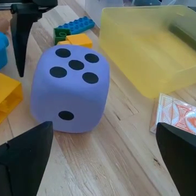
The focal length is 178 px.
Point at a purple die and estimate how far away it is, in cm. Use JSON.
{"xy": [70, 89], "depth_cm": 16.7}
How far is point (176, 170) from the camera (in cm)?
8.7
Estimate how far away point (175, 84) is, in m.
0.287
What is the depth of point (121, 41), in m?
0.297
